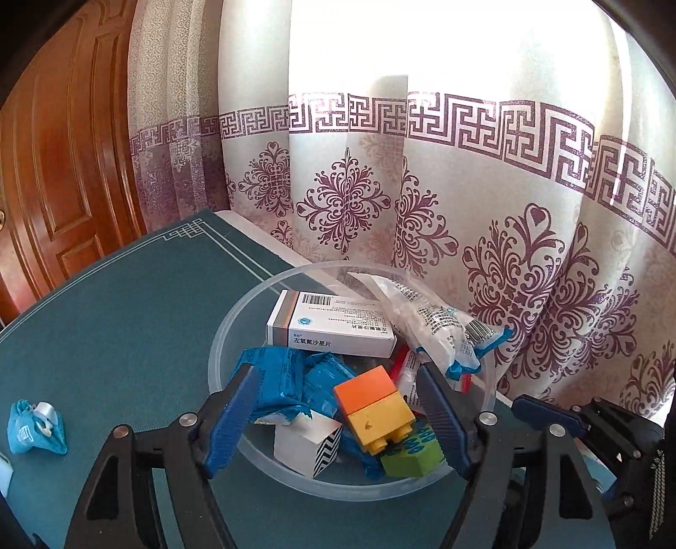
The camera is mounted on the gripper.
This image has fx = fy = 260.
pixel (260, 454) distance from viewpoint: 125 millimeters.
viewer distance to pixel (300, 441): 128 millimeters.
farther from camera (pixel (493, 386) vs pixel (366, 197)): Pixel (366, 197).
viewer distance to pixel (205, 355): 214 millimeters.
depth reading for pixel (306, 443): 126 millimeters.
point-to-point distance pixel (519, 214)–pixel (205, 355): 280 millimeters.
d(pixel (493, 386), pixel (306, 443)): 140 millimeters.
